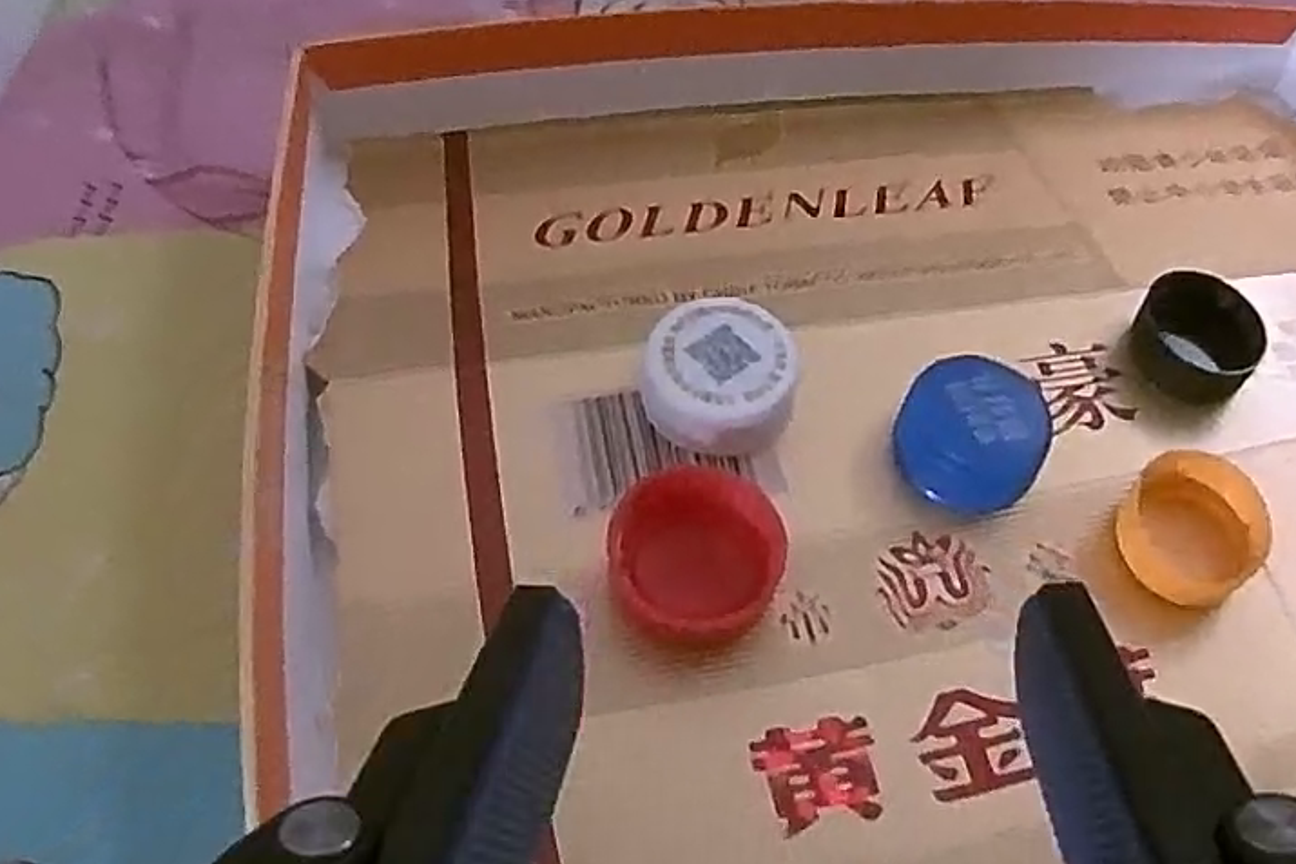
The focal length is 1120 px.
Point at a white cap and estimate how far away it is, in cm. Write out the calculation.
Location: (713, 370)
Edge pixels: (640, 375), (798, 375)
Size in pixels = 798 - 640 = 158 px
True size ≈ 3.0 cm
Distance from the camera = focal length * true size / size in pixels = 1120 * 3.0 / 158 = 21.3 cm
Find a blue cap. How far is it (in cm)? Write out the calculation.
Location: (976, 428)
Edge pixels: (936, 504), (1006, 365)
Size in pixels = sqrt((1006 - 936)^2 + (504 - 365)^2) = 156 px
True size ≈ 3.1 cm
Distance from the camera = focal length * true size / size in pixels = 1120 * 3.1 / 156 = 22.3 cm
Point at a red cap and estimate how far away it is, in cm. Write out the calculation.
Location: (693, 533)
Edge pixels: (608, 555), (787, 555)
Size in pixels = 787 - 608 = 179 px
True size ≈ 3.1 cm
Distance from the camera = focal length * true size / size in pixels = 1120 * 3.1 / 179 = 19.4 cm
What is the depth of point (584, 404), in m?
0.21
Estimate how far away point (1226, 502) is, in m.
0.21
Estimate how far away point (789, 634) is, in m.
0.19
